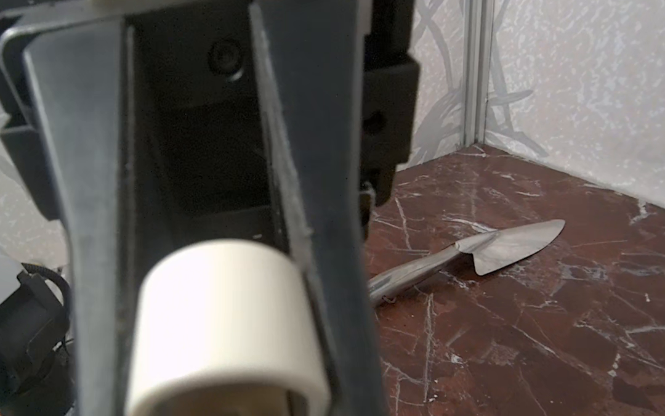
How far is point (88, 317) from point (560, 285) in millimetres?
532

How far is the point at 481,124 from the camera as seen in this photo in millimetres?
875

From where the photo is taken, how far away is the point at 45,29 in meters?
0.072

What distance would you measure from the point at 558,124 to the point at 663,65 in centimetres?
15.6

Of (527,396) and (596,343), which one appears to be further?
(596,343)

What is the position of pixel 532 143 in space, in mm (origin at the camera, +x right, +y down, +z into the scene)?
(331, -102, 801)

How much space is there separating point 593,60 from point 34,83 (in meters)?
0.754

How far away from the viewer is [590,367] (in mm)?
408

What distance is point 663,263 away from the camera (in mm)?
515

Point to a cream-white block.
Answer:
[223, 342]

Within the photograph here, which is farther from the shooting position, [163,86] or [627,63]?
[627,63]

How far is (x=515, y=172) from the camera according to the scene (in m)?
0.728

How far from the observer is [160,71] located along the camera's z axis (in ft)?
0.274

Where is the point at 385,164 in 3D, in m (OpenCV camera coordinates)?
(0.013, -0.011, 0.121)

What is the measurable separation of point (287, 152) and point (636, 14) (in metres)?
0.706

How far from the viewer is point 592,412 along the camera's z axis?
0.371 meters

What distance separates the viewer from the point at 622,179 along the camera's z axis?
685mm

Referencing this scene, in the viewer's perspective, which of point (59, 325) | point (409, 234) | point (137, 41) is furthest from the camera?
point (409, 234)

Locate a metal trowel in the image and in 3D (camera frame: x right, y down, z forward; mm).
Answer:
[507,244], at (200, 42, 545)
